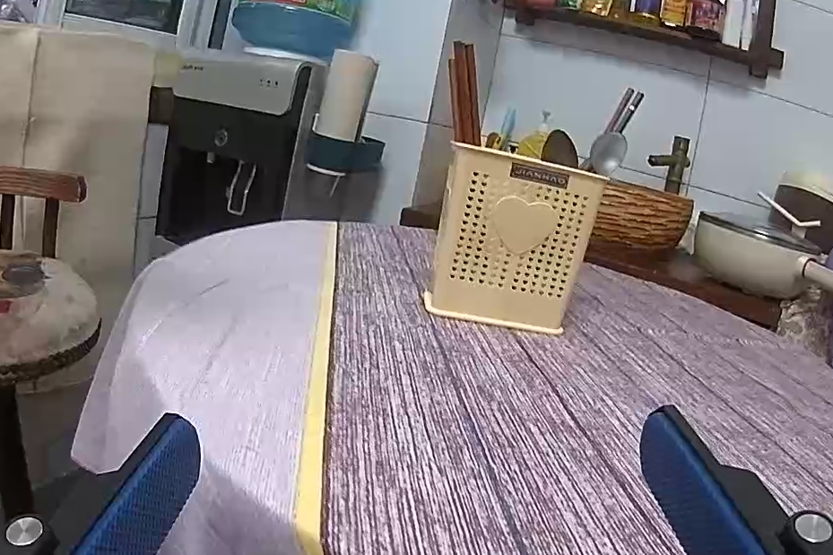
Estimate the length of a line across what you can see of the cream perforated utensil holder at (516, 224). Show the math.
Real span ≈ 13.3 cm
Edge pixels: (440, 227), (584, 254)
Apparent span = √((584 − 440)² + (254 − 227)²) = 147 px
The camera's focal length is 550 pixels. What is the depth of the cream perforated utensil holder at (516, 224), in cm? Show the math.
Distance = focal length × real span ÷ apparent span = 550 × 13.3 ÷ 147 = 49.8 cm
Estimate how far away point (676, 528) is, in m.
0.089
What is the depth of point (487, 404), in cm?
33.9
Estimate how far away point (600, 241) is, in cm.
103.0
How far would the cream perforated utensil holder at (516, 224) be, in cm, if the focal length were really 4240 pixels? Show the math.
Distance = focal length × real span ÷ apparent span = 4240 × 13.3 ÷ 147 = 383.6 cm
